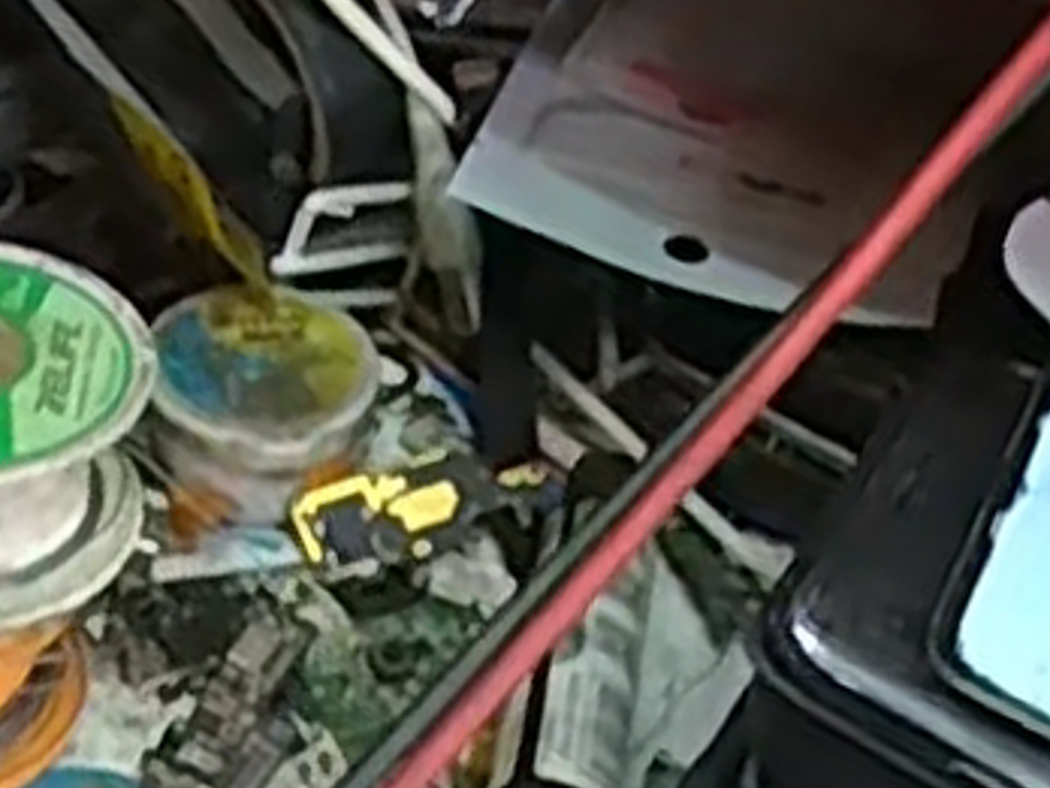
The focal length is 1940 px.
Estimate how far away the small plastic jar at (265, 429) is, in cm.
32.3
